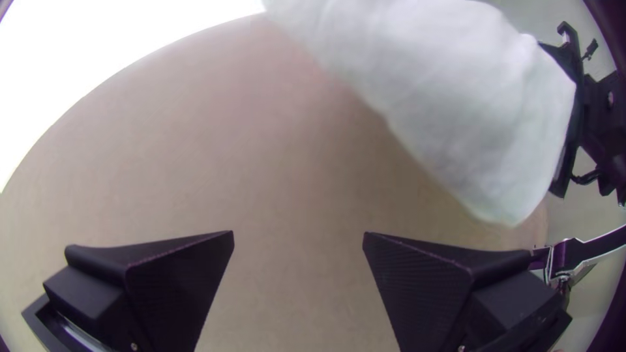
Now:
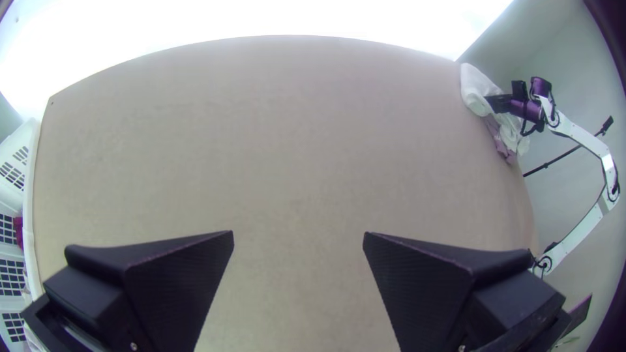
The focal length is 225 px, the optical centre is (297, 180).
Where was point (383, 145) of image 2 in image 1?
[280, 257]
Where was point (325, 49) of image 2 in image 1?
[151, 79]
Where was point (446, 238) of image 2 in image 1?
hidden
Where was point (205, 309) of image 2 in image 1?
on the gripper
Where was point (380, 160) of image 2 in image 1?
[278, 293]
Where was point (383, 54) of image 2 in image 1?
[267, 31]
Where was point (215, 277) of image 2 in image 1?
on the gripper
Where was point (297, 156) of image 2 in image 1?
hidden
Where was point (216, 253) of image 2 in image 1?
on the gripper
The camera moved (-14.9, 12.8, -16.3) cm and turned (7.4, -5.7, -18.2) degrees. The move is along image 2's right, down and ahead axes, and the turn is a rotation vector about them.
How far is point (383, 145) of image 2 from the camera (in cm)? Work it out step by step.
Same point in image 1: (280, 257)
Lens distortion: small
Without the rotation = (280, 257) rotated by (-7.4, 5.7, 18.2) degrees = (273, 284)
Disparity in y = 284 - 145 = 139 px
Pixels from centre = 284 - 180 = 104 px
Depth = (focal length * move down - pixels from centre * move ahead) / disparity = (225 * 12.8 - 104 * (-16.3)) / 139 = (2880 - (-1695.2)) / 139 = 4575.2 / 139 = 32.9 cm
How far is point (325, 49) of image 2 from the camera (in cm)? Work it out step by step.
Same point in image 1: (151, 79)
Lens distortion: too large to triangulate
Depth ~ 37.0 cm
